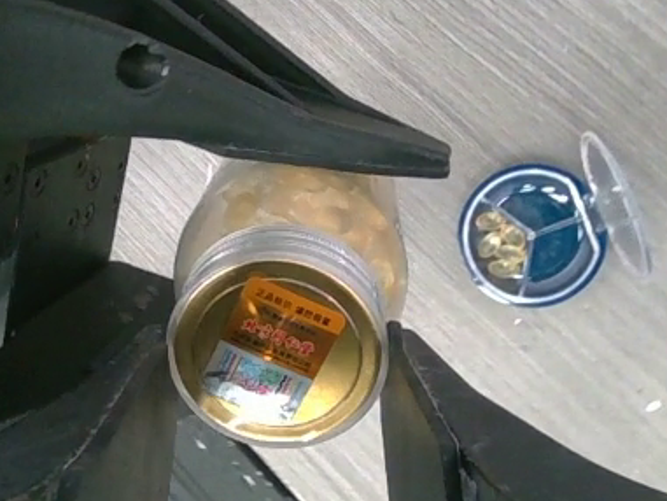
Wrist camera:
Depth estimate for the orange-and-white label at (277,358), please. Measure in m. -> Depth: 0.133 metres.
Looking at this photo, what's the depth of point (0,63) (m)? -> About 0.107 metres from the camera.
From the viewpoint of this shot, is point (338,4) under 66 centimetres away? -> yes
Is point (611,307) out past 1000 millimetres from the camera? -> no
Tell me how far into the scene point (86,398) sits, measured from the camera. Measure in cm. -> Maybe 10.2 centimetres.
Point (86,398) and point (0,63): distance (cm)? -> 5.0 centimetres
